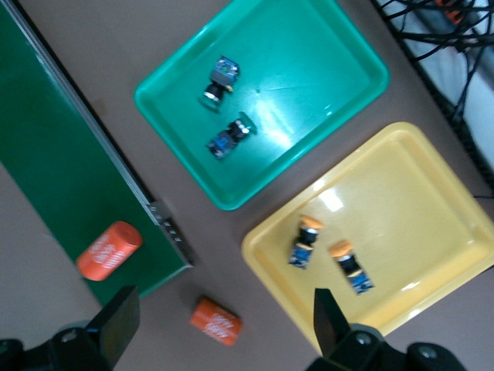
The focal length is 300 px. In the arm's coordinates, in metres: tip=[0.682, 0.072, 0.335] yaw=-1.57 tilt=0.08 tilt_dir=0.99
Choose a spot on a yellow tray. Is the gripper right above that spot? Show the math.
Yellow tray: at (394, 200)
Going straight down, the gripper lands at: (254, 208)
Gap right in the image ≈ 0.225 m
Gap up in the image ≈ 0.013 m
Image right, in the arm's axes = (cos(yaw), sin(yaw)) = (cos(-1.57), sin(-1.57)) = (0.001, -1.000)
Image up, in the arm's axes = (-sin(yaw), cos(yaw)) = (1.000, 0.001)
Move = gap right × image right + gap up × image up = 0.225 × (0.001, -1.000) + 0.013 × (1.000, 0.001) = (0.013, -0.225) m
Goal = tip + move = (0.682, 0.072) + (0.013, -0.225) = (0.695, -0.153) m
Length of the move = √(0.013² + (-0.225)²) = 0.225 m
Lined up (within 0.02 m)? 0.225 ≥ 0.02, so no
